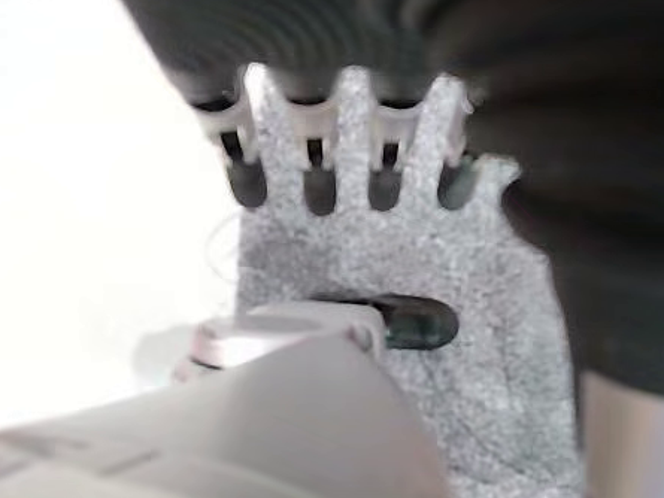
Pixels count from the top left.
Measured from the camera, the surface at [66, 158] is 0.65 m away.
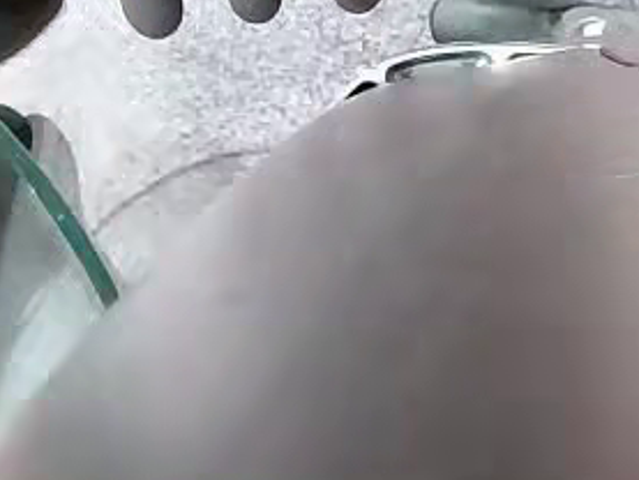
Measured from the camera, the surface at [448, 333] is 0.11 m away.
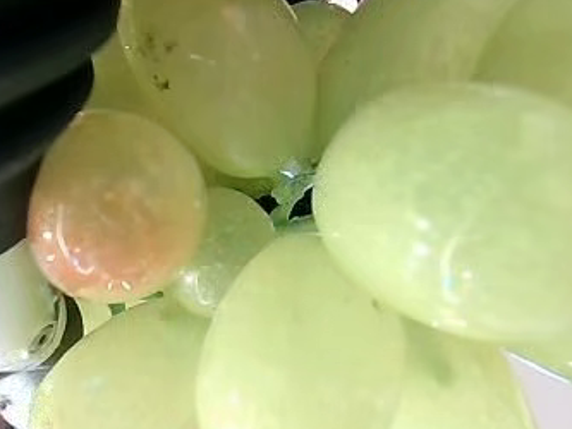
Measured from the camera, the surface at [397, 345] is 0.07 m away.
